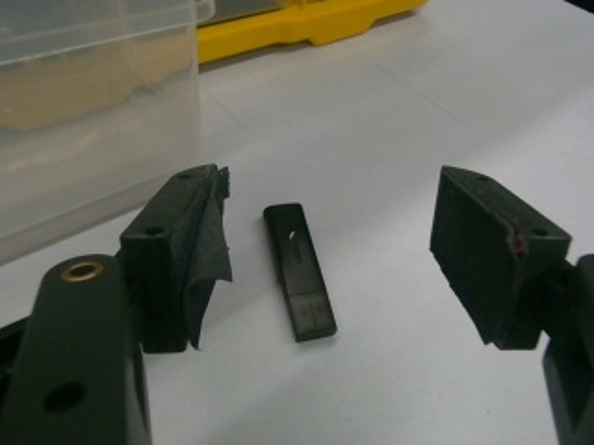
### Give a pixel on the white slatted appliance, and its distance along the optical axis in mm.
I'd need a view that shows the white slatted appliance, and this one doesn't.

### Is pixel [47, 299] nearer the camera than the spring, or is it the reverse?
I don't see the spring anywhere in the frame.

